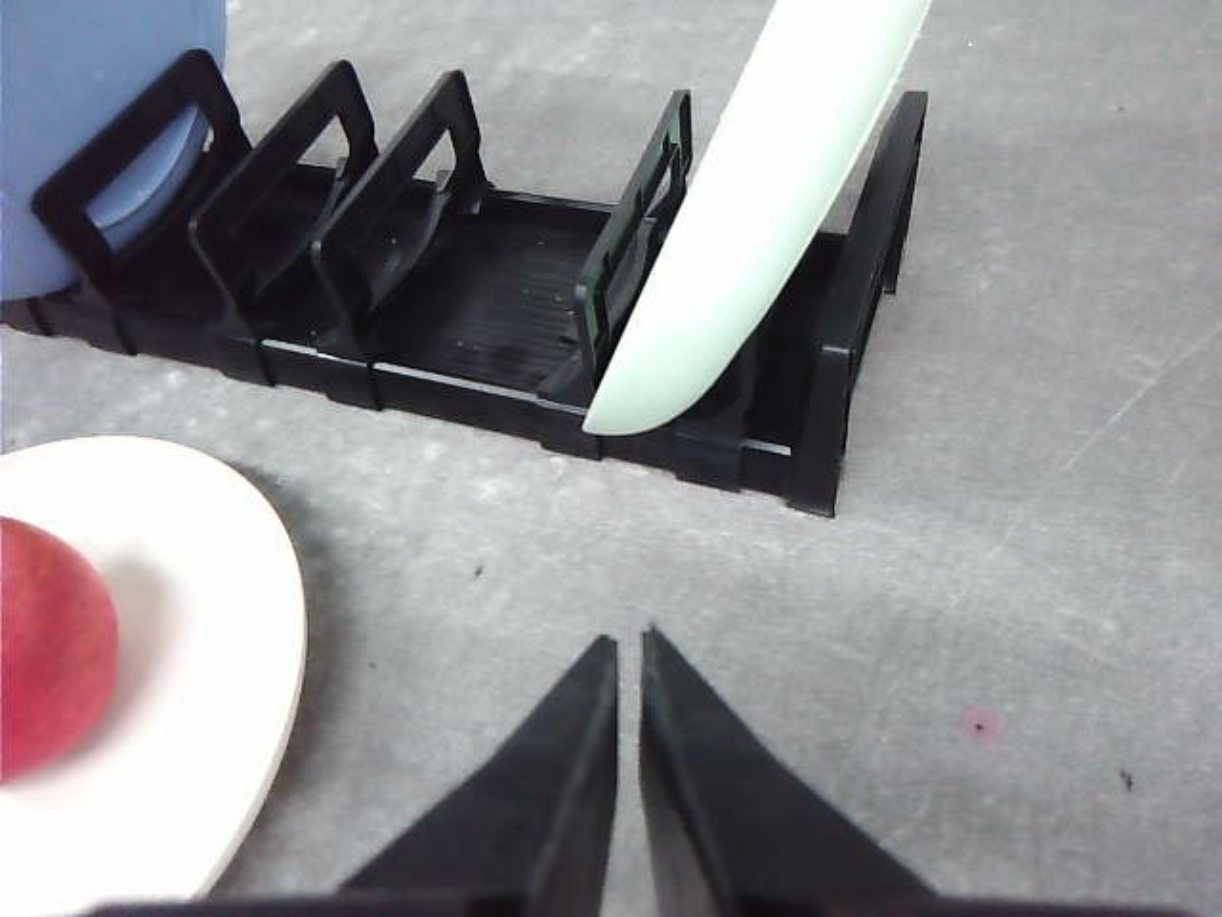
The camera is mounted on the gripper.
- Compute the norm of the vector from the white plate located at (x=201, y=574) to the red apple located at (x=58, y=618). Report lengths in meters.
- ~0.064 m
